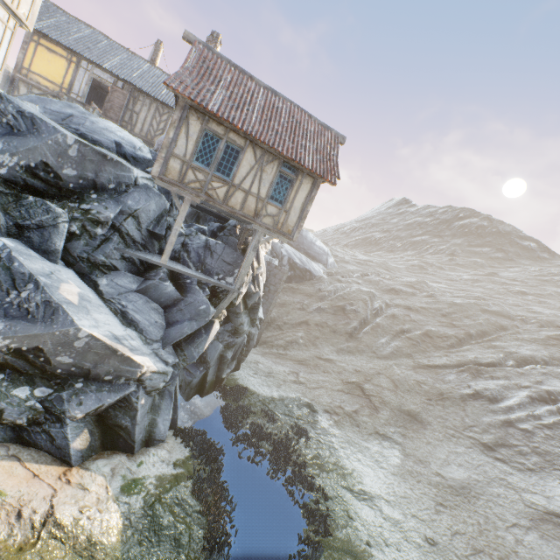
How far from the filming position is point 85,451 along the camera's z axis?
849 cm

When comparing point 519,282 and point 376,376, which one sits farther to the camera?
point 519,282

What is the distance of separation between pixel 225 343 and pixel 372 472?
1015cm

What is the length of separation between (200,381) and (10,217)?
11.1 m

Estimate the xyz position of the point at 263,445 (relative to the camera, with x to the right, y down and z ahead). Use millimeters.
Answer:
(-799, 8184, 13820)

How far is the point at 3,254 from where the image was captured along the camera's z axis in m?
7.07

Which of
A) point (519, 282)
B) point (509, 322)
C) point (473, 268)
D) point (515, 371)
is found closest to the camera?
point (515, 371)

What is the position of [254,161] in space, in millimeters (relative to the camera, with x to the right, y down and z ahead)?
(-1063, -4883, 11531)

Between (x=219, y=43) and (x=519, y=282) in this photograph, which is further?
(x=519, y=282)

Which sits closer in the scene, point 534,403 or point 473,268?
point 534,403

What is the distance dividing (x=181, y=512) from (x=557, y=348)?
123 ft

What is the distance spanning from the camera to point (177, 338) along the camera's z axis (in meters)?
11.1

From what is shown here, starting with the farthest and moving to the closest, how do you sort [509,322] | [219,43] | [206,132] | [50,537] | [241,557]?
1. [509,322]
2. [219,43]
3. [206,132]
4. [241,557]
5. [50,537]

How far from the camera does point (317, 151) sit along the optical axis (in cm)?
1282

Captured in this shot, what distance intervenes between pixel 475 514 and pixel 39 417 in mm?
17647

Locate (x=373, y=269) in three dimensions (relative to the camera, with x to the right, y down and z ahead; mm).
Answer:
(18752, -2201, 56344)

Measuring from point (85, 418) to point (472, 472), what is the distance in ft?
61.2

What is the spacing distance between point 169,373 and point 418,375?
21297mm

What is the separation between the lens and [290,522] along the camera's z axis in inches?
404

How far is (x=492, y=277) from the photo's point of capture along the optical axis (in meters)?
60.6

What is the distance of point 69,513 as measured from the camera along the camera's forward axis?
671 cm

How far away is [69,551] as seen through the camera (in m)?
6.20

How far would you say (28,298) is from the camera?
7.14m
